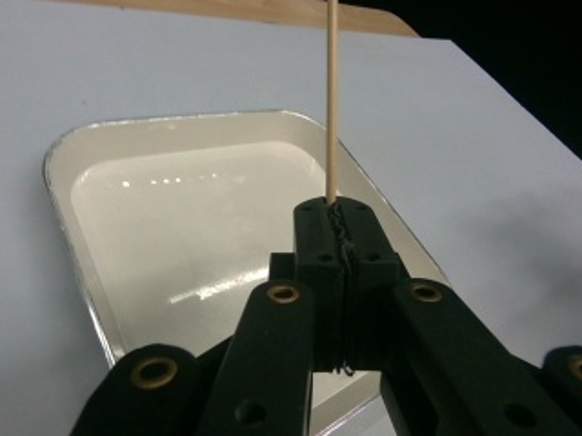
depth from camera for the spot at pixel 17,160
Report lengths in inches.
Approximately 6.6 inches.
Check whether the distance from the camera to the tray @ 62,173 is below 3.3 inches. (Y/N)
N
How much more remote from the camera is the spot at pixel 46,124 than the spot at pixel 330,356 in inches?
Roughly 4.1 inches.
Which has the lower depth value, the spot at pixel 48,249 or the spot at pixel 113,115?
The closer one is the spot at pixel 48,249.
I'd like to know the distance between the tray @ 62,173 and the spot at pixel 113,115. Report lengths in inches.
2.2 inches or so.
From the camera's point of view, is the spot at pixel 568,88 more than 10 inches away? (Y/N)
Y
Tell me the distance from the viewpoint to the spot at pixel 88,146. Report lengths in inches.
Depth: 6.7 inches.
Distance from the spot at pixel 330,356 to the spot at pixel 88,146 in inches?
Looks like 5.6 inches.
